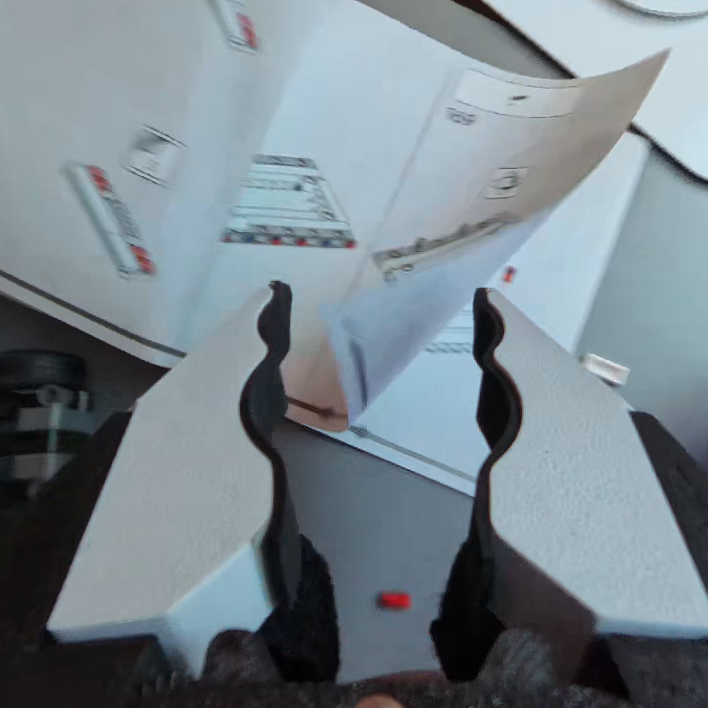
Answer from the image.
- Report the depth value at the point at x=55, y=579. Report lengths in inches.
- Roughly 2.7 in.
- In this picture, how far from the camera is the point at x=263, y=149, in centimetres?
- Roughly 23.1 cm.
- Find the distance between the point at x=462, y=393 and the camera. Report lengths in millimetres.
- Roughly 221 mm.
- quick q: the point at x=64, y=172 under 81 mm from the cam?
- No.
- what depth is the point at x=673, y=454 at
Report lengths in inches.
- Roughly 3.2 in.
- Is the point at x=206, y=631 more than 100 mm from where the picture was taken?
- No.
